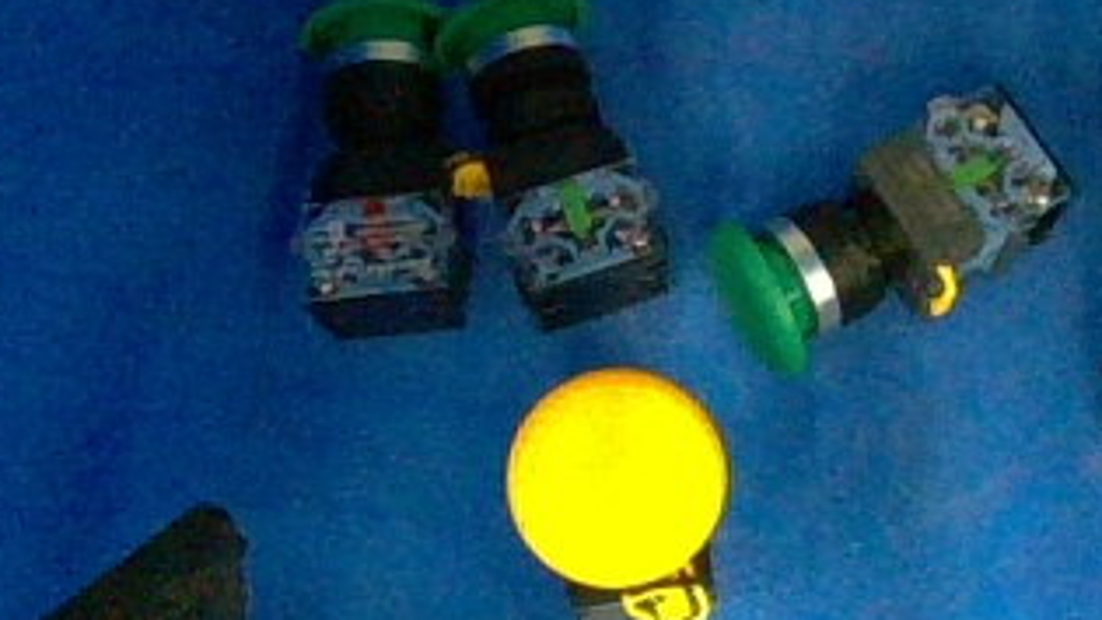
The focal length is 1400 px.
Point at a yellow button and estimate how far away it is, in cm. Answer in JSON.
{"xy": [617, 478], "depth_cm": 24.1}
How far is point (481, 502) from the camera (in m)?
0.315
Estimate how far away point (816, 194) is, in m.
0.342
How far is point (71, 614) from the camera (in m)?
0.086
